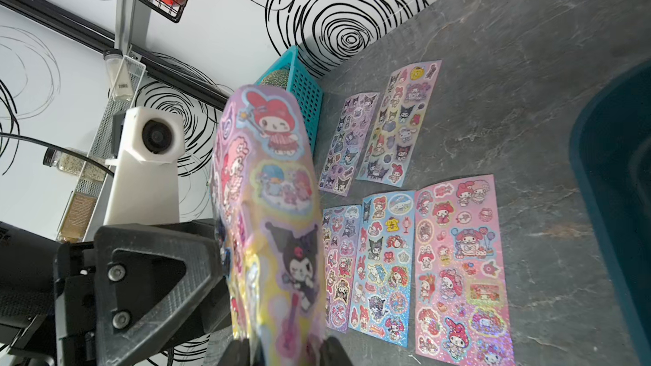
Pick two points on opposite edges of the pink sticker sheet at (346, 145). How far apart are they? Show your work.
True size: about 17.3 cm
Edges: (331, 192), (363, 93)
Apparent size = sqrt((363 - 331)^2 + (192 - 93)^2) = 104 px
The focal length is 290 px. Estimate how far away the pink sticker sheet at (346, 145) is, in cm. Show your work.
Distance from the camera = focal length * true size / apparent size = 290 * 17.3 / 104 = 48.2 cm
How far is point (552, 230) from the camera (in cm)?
24.2
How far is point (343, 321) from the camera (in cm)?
39.7
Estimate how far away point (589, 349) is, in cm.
20.5
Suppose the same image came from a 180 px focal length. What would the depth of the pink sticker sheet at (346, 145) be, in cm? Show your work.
Distance from the camera = focal length * true size / apparent size = 180 * 17.3 / 104 = 29.9 cm
